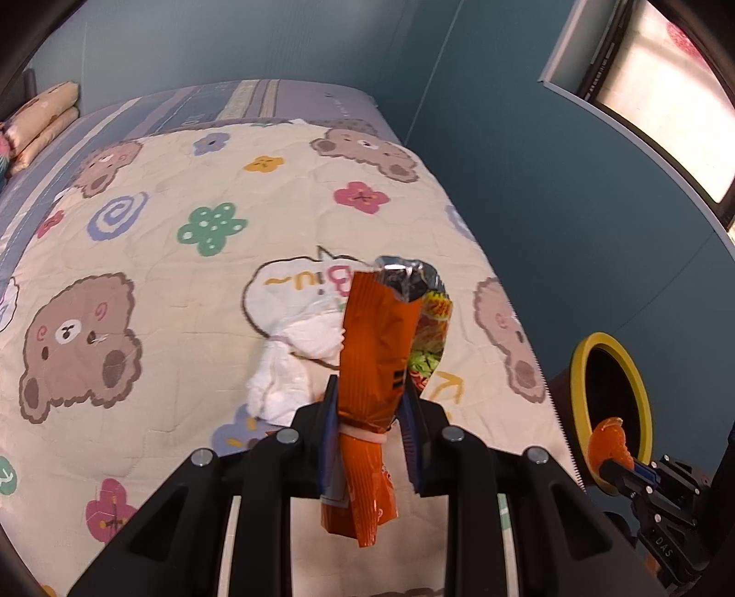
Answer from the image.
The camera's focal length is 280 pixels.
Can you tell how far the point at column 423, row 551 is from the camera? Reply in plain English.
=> The camera is separated from the point at column 423, row 551 by 17.3 cm.
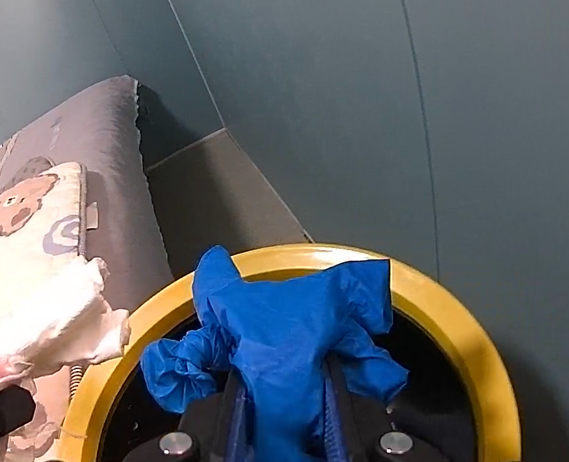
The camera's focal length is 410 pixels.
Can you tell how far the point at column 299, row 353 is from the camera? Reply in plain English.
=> The camera is separated from the point at column 299, row 353 by 10.7 cm.
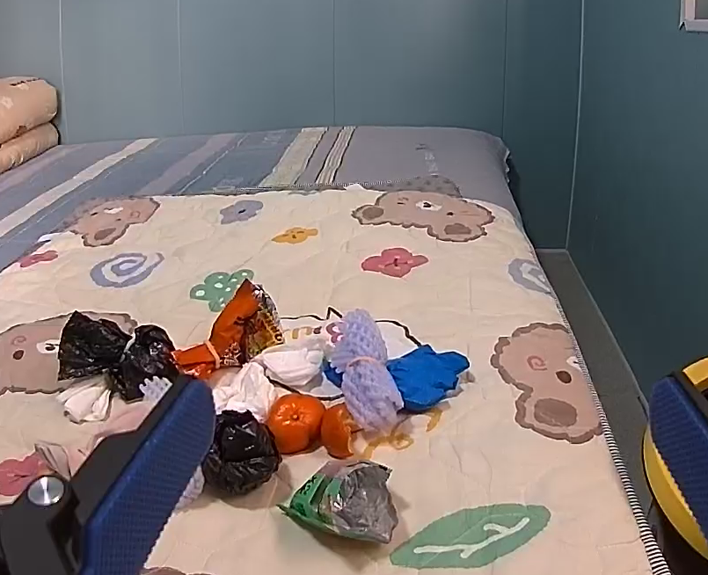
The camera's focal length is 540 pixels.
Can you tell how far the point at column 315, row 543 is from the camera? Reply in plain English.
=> The camera is separated from the point at column 315, row 543 by 33.8 cm.
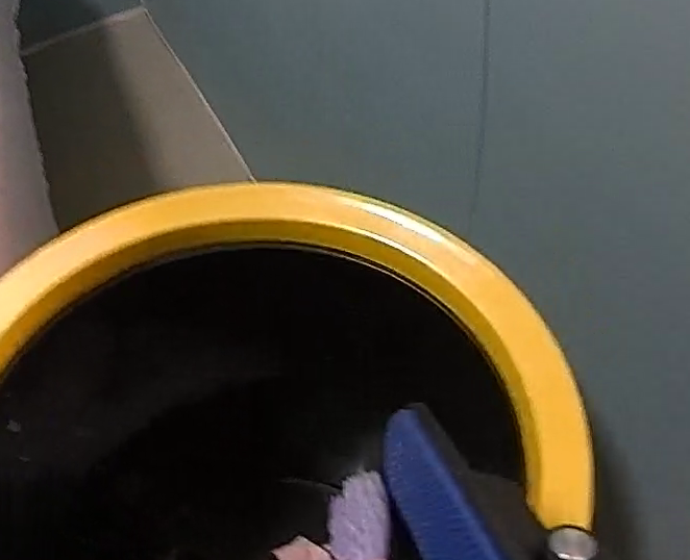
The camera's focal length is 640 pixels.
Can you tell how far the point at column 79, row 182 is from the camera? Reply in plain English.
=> The camera is separated from the point at column 79, row 182 by 118.6 cm.
